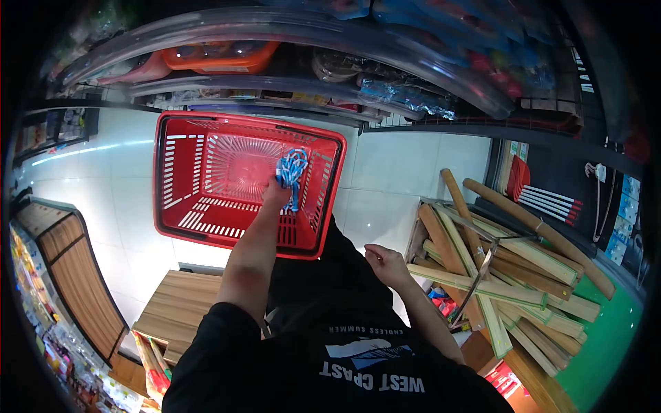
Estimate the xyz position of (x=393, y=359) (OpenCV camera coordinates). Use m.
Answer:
(0.082, 0.202, 0.224)

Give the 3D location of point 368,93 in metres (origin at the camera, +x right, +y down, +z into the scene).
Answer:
(0.074, -0.242, 0.390)

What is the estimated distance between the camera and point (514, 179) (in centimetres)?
115.5

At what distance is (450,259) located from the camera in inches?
42.06

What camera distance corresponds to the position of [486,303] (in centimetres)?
83.4

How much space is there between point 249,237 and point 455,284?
1089mm

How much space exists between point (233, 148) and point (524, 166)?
6.348 ft

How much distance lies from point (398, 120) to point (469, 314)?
104.9 centimetres

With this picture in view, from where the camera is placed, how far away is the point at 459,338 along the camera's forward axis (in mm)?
1483

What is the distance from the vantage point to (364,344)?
0.250m

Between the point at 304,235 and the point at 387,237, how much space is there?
0.989 m

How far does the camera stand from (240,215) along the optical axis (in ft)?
1.994

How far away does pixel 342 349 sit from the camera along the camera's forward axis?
235mm

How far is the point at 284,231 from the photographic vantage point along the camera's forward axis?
0.597 meters

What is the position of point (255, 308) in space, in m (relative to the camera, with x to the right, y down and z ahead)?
(-0.111, 0.142, 0.267)

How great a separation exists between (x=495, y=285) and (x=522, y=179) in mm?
897

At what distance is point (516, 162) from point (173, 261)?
259.2cm

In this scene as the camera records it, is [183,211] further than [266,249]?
Yes

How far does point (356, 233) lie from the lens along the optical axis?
1.415 meters
